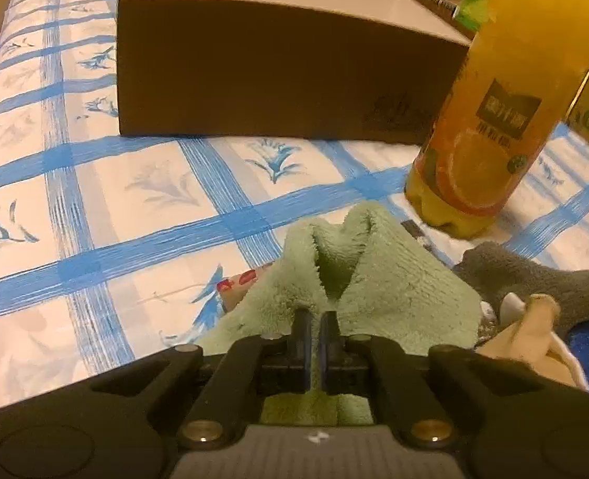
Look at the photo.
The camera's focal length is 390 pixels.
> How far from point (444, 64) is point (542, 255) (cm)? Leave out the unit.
19.2
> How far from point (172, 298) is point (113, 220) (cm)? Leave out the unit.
7.2
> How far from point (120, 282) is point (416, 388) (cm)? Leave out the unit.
18.6
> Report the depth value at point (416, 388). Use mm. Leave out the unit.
73
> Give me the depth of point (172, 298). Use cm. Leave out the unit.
21.2
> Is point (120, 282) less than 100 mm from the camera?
No
